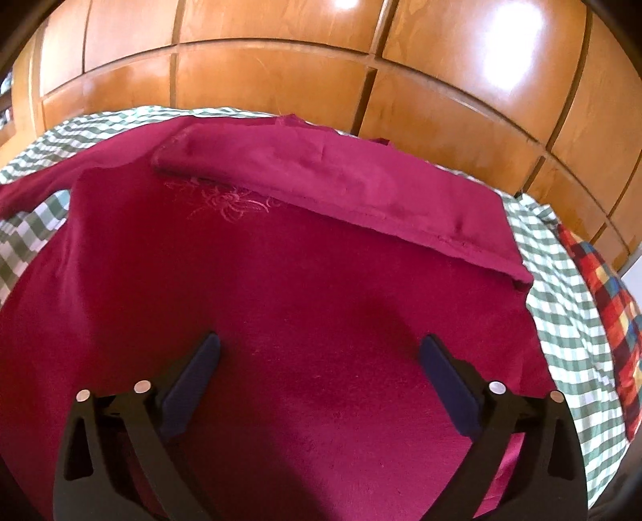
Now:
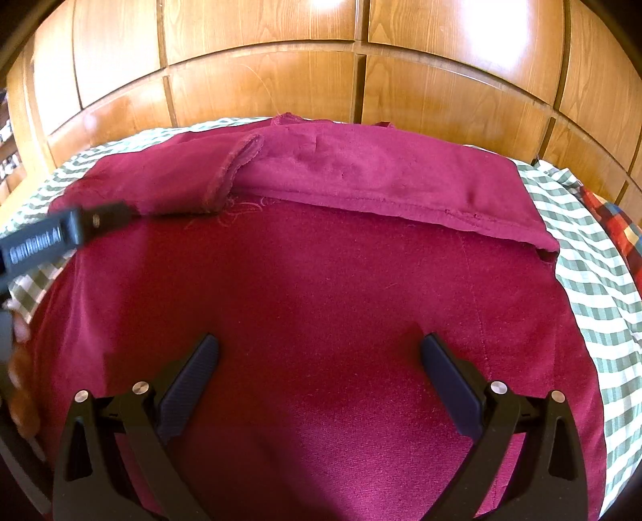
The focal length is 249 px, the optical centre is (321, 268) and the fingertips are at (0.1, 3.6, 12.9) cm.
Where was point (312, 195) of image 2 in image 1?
[318, 204]
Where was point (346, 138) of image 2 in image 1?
[351, 153]
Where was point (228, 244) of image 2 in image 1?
[233, 240]
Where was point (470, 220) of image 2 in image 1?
[459, 247]
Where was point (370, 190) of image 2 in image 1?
[372, 207]
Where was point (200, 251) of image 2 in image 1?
[203, 243]
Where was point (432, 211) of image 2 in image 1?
[426, 235]
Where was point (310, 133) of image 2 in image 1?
[318, 142]
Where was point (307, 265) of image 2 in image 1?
[311, 270]
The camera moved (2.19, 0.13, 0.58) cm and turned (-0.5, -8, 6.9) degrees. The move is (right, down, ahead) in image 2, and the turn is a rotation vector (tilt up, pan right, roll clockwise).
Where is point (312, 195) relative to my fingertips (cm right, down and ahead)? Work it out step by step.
Same point in image 1: (318, 204)
Lens distortion: small
Without the rotation = (318, 204) rotated by (0.5, 8, -6.9) degrees = (345, 200)
Parallax in x = 345 - 312 = 33 px
Pixels from centre = 345 - 321 = 24 px
Depth = (focal length * move right - pixels from centre * move ahead) / parallax = (249 * 2.19 - 24 * 0.58) / 33 = (545.31 - 13.92) / 33 = 531.39 / 33 = 16.1 cm
Right of the camera ~ -0.6 cm
Down from the camera ~ -4.9 cm
From the fingertips = (right, down, depth) - fingertips = (-0.6, -4.9, 16.1) - (0.1, 3.6, 12.9) = (-0.7, -8.5, 3.2) cm
Between the fingers? no
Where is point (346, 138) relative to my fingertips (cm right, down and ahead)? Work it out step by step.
Same point in image 1: (351, 153)
Lens distortion: significant, but it mostly cancels in the depth
Without the rotation = (351, 153) rotated by (0.5, 8, -6.9) degrees = (372, 143)
Parallax in x = 372 - 346 = 26 px
Pixels from centre = 372 - 321 = 51 px
Depth = (focal length * move right - pixels from centre * move ahead) / parallax = (249 * 2.19 - 51 * 0.58) / 26 = (545.31 - 29.58) / 26 = 515.73 / 26 = 19.8 cm
Right of the camera ~ 2.2 cm
Down from the camera ~ -11.5 cm
From the fingertips = (right, down, depth) - fingertips = (2.2, -11.5, 19.8) - (0.1, 3.6, 12.9) = (2.1, -15.1, 6.9) cm
Between the fingers? no
